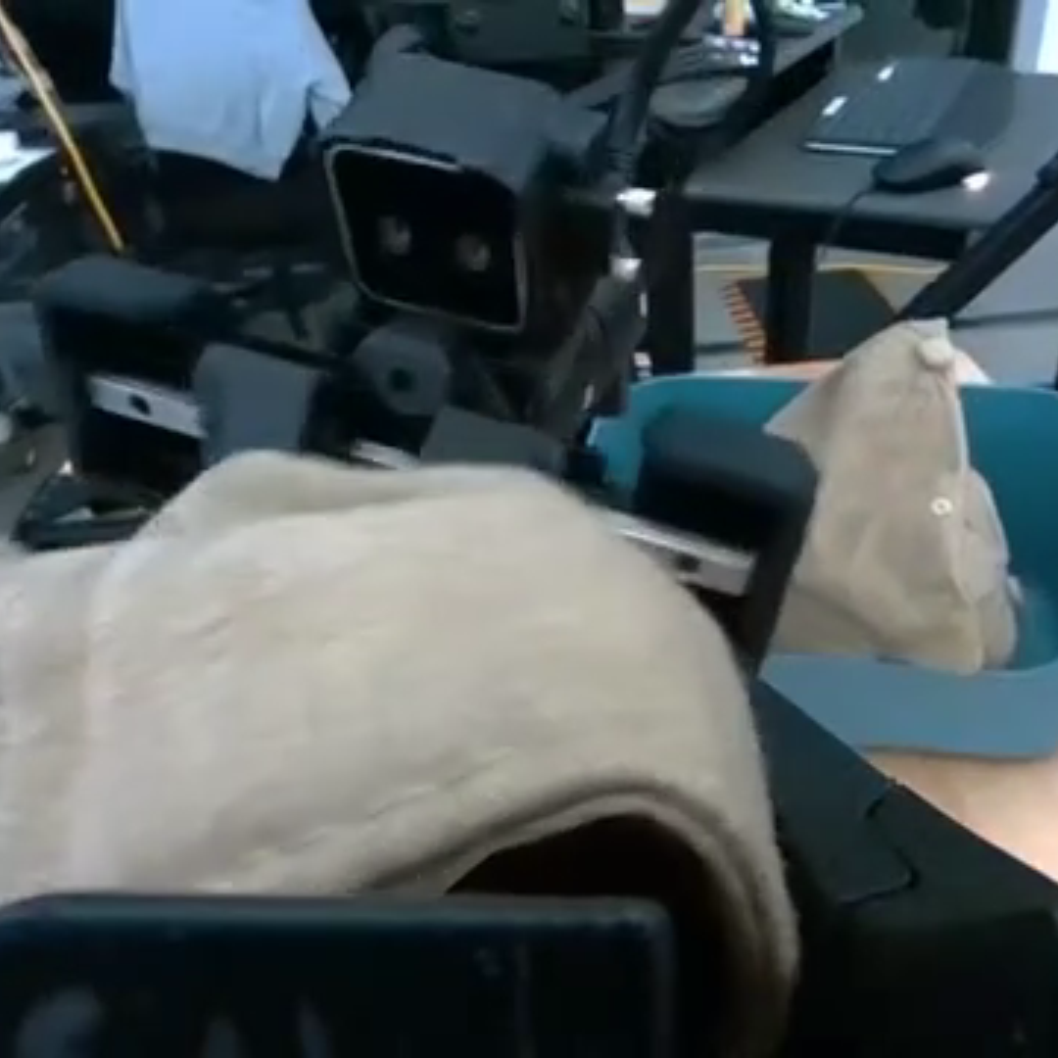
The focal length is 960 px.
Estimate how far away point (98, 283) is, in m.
0.238
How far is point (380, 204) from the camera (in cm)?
20.6
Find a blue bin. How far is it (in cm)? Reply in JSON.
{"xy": [1056, 456], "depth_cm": 51.3}
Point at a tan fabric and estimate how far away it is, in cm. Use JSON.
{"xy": [897, 583], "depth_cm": 41.0}
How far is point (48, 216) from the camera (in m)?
1.835
